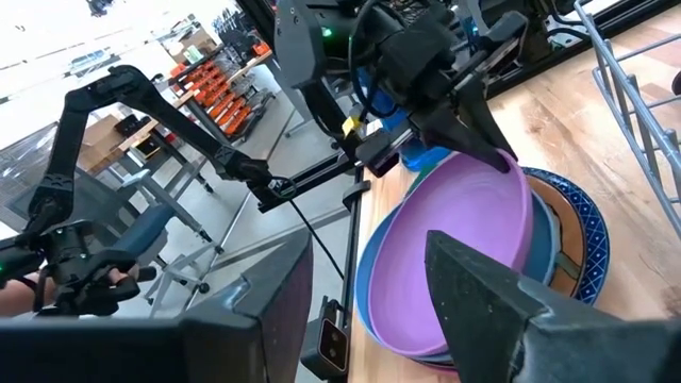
Tell me the along-axis distance from the gripper's tips to the blue plate at pixel x=592, y=219.

~15.2 cm

Sideways move to line up with the blue plate at pixel x=592, y=219, please.

19.1 cm to the right

what's the side-to-side gap from the fingers to the purple plate at pixel x=469, y=201

11.8 cm to the right

what's the forward distance to the purple plate at pixel x=469, y=201 from the fingertips along the approach axis

~21.9 cm

